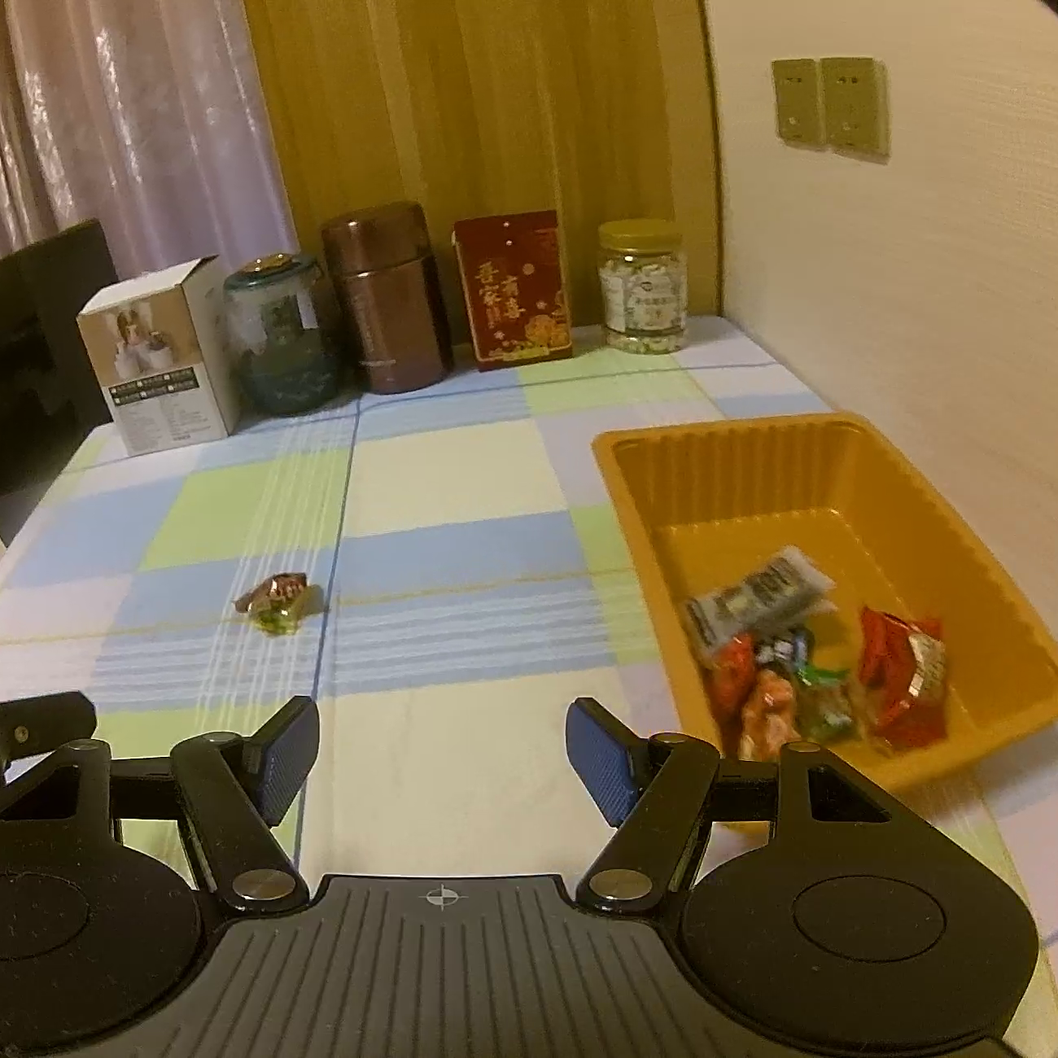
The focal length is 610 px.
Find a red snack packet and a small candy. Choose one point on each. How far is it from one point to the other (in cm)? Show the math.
Red snack packet: pixel (901, 662), depth ≈ 23.2 cm
Small candy: pixel (281, 601), depth ≈ 39.1 cm
Offset in the image plane ≈ 32.8 cm
Depth offset = 39.1 - 23.2 = 15.9 cm
Straight-line distance = √(offset in the image plane² + depth offset²) = √(32.8² + 15.9²) = 36.5 cm
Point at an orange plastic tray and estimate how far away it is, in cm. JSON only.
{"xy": [711, 497], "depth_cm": 38.6}
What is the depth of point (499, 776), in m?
0.285
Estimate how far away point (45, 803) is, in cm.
6.9
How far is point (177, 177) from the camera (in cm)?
120.2
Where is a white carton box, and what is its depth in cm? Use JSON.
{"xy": [150, 332], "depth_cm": 54.3}
